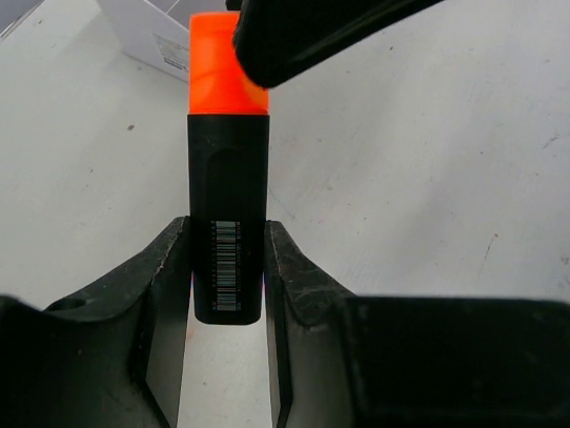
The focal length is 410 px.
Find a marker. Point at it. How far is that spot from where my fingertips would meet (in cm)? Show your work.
Where the fingertips would meet: pixel (229, 230), depth ≈ 14.9 cm
Marker: pixel (227, 121), depth ≈ 13.4 cm
Ahead = object depth - fingertip depth = 13.4 - 14.9 = -1.5 cm
Right of the fingertips ≈ 0.0 cm
Down from the fingertips ≈ -3.7 cm
Distance = √(ahead² + right² + down²) = √((-1.5)² + 0.0² + (-3.7)²) = 4.0 cm
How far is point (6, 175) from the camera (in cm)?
39.3
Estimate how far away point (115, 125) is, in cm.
40.4
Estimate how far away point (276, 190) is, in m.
0.35
